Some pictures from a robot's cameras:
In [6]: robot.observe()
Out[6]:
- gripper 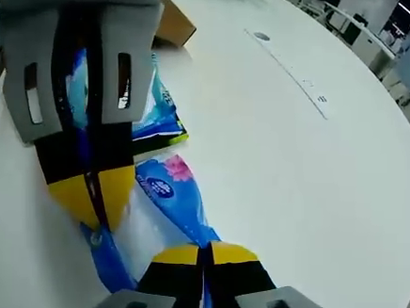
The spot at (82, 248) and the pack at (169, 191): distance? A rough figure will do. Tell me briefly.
11cm

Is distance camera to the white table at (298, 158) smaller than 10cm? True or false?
False.

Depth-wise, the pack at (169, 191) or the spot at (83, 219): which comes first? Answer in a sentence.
I'd say the spot at (83, 219).

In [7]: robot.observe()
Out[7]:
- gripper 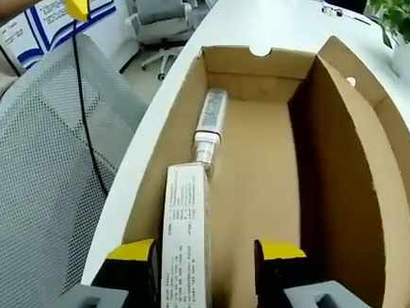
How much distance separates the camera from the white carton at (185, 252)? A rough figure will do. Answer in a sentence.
It's about 10cm away.

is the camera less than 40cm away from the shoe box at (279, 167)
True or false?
True.

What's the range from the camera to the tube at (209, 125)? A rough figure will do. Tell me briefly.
Roughly 22cm.

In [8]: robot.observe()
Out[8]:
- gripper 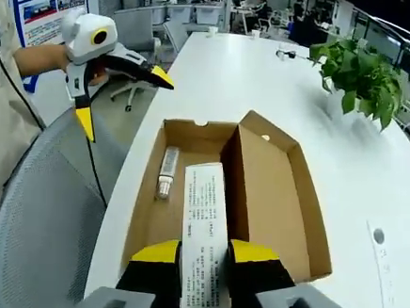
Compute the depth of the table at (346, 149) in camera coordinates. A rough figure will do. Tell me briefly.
Depth: 49cm.

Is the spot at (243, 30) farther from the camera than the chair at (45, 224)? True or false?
True.

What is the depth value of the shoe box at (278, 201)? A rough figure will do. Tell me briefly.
Approximately 32cm.

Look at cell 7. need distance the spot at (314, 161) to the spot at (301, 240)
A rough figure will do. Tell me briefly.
About 9cm, straight-line.

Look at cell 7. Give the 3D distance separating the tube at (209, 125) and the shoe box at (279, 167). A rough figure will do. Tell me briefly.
9cm

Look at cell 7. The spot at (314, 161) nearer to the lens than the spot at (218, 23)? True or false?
True.

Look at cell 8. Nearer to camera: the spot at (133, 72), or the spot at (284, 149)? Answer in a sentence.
The nearer one is the spot at (133, 72).

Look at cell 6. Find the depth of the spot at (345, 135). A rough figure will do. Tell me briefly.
Looks like 29cm.

